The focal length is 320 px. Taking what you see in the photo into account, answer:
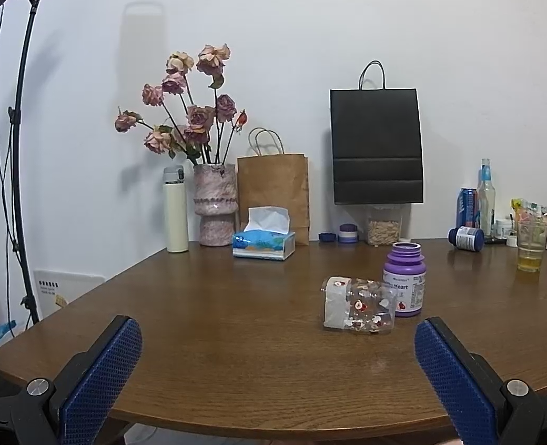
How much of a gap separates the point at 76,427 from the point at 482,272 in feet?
2.397

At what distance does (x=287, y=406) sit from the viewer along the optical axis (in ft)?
0.832

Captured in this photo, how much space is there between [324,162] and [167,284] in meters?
0.602

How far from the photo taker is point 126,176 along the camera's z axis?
1.039 meters

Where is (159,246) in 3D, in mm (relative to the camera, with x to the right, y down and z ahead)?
(-390, 82, 1063)

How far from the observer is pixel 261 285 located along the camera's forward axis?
23.16 inches

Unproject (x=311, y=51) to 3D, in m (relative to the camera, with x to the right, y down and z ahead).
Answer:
(0.118, -0.541, 0.922)

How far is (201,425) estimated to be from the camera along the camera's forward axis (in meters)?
0.227

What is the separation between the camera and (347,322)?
0.377 meters

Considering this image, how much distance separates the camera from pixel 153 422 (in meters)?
0.230

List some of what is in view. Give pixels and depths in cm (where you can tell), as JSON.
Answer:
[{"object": "brown wooden table", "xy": [226, 341], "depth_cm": 37.7}, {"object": "clear plastic cup", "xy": [358, 306]}, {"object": "purple bottle", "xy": [405, 277], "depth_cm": 40.9}]

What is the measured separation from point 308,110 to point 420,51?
1.450 ft

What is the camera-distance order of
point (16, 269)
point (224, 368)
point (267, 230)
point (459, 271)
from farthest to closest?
1. point (16, 269)
2. point (267, 230)
3. point (459, 271)
4. point (224, 368)

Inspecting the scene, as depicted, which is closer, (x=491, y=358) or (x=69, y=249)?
(x=491, y=358)

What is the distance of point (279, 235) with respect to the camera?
0.779 metres

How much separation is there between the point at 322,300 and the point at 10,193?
1.411m

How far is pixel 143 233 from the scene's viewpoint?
3.486ft

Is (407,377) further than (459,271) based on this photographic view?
No
